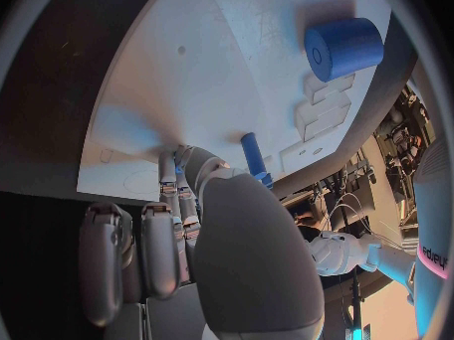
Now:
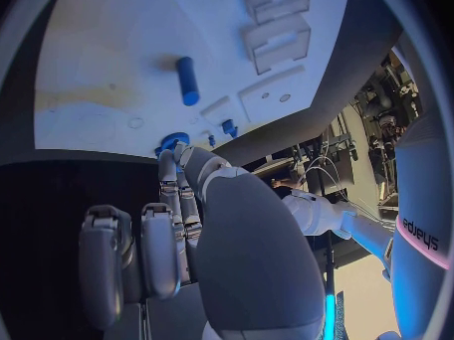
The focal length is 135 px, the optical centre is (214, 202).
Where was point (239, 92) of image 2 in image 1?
[280, 152]
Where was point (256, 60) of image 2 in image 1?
[305, 132]
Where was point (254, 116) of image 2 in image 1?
[288, 168]
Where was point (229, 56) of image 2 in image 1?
[281, 126]
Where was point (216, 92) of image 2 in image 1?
[263, 154]
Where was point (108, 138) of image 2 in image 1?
[154, 189]
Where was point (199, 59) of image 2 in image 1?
[259, 131]
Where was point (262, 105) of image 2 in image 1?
[297, 159]
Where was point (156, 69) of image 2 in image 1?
[221, 139]
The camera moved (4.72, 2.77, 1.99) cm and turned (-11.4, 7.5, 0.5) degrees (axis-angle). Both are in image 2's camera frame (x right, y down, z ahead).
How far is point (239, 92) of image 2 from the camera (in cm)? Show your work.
Match in image 1: (280, 152)
Lens distortion: too large to triangulate
Estimated depth ≈ 18.4 cm
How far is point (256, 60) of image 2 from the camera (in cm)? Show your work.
Match in image 1: (305, 132)
Lens distortion: too large to triangulate
Estimated depth ≈ 10.8 cm
